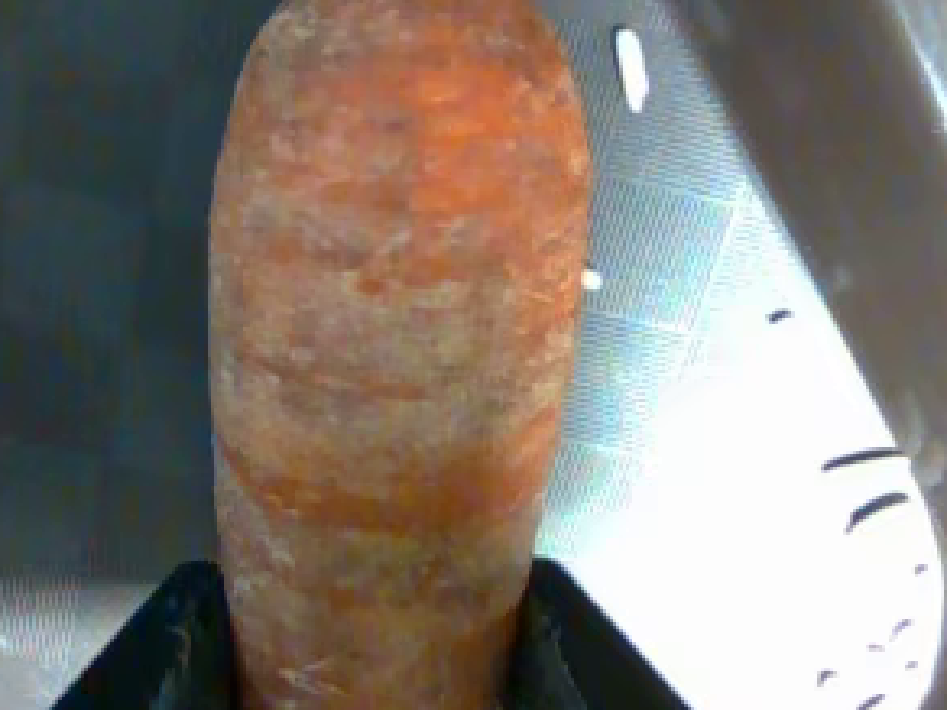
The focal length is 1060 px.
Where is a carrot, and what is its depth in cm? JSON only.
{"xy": [400, 163], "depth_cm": 6.7}
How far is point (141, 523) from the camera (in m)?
0.100
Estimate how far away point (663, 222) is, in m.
0.089
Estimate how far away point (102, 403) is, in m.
0.096
